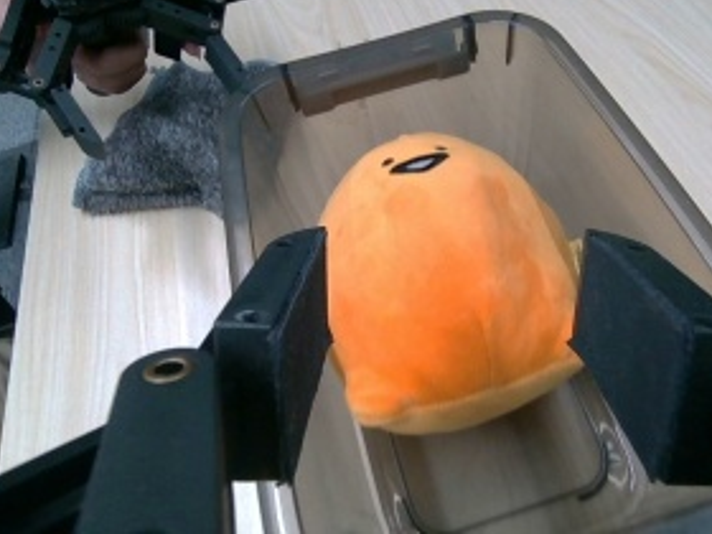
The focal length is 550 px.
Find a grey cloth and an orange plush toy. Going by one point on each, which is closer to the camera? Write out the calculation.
Grey cloth: at (158, 171), depth ≈ 37.6 cm
Orange plush toy: at (453, 273), depth ≈ 21.7 cm
Compare the depths: 21.7 < 37.6
Closer: orange plush toy
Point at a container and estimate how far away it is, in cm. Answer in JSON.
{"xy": [479, 77], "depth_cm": 29.4}
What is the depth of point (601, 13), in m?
0.47
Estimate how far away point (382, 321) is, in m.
0.22
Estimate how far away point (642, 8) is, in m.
0.47
